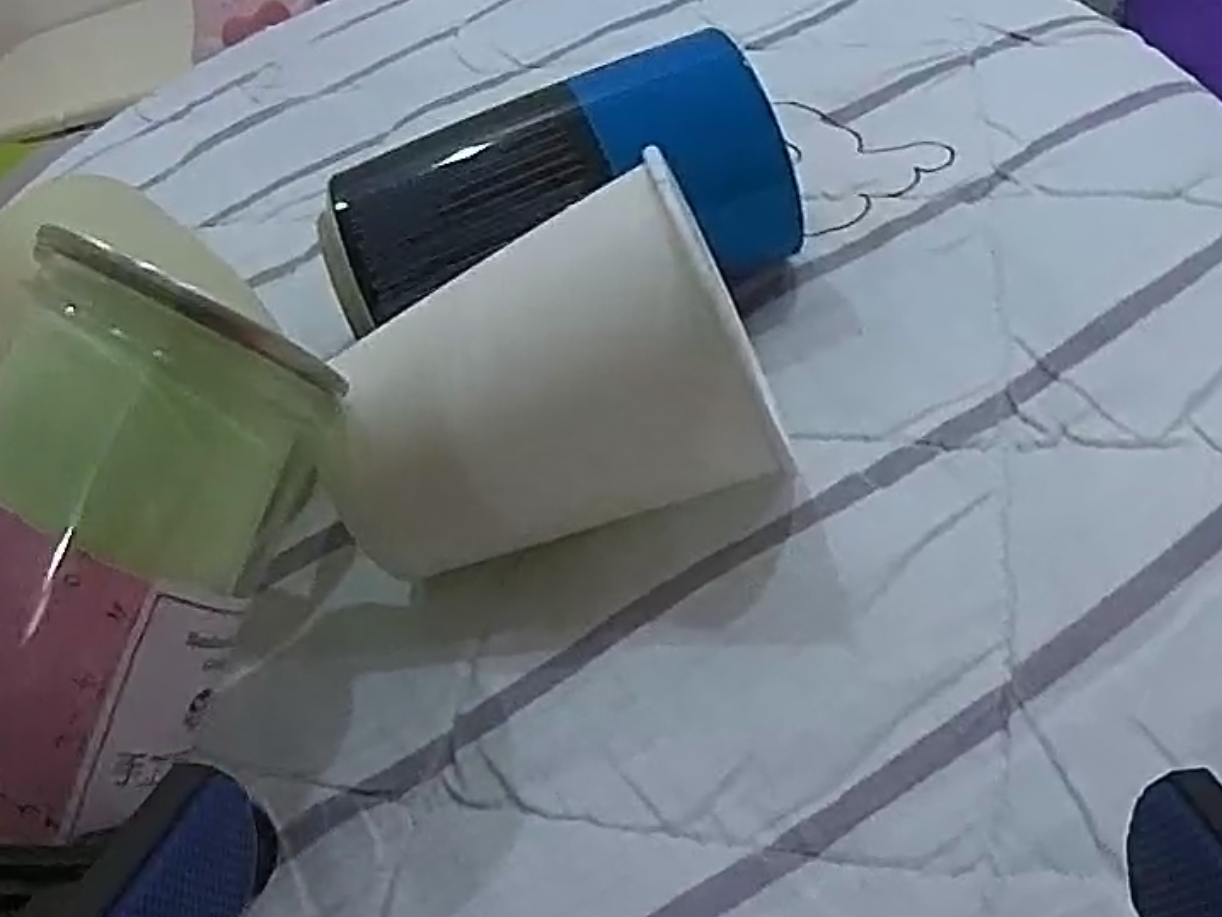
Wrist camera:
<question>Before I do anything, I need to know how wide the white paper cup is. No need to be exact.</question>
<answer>56 mm</answer>
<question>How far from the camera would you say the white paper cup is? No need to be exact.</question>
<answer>189 mm</answer>
